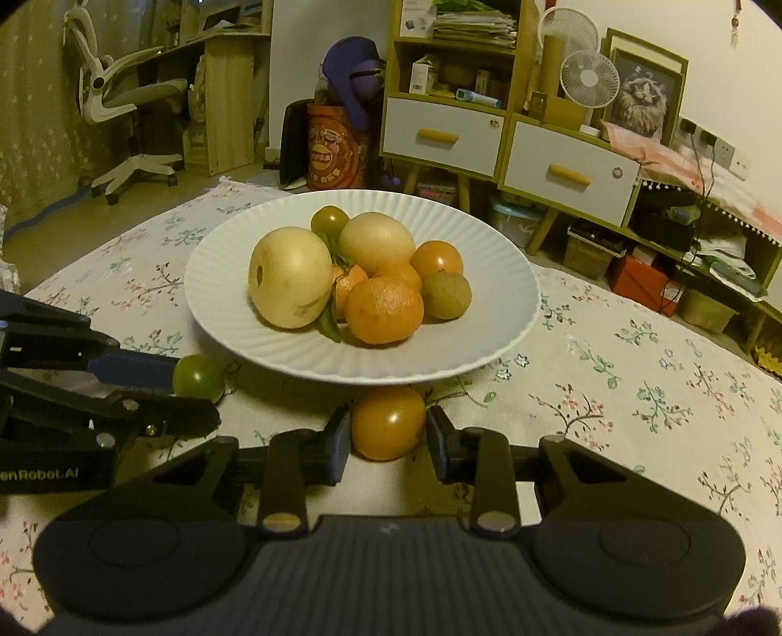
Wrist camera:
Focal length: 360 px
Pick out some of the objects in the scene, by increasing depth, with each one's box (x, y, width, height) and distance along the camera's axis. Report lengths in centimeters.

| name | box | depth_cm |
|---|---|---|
| pale yellow round fruit | [248, 227, 85, 102] | 16.1 |
| orange tangerine | [345, 277, 79, 68] | 16.8 |
| green round fruit | [421, 272, 51, 48] | 19.3 |
| orange tangerine | [332, 265, 36, 54] | 20.0 |
| white plate | [184, 190, 357, 195] | 20.0 |
| orange tangerine | [373, 260, 49, 33] | 20.8 |
| pale yellow round fruit | [339, 212, 77, 64] | 21.8 |
| white electric fan | [560, 50, 60, 72] | 74.1 |
| red box | [609, 255, 75, 62] | 89.6 |
| red bucket | [307, 104, 62, 86] | 119.2 |

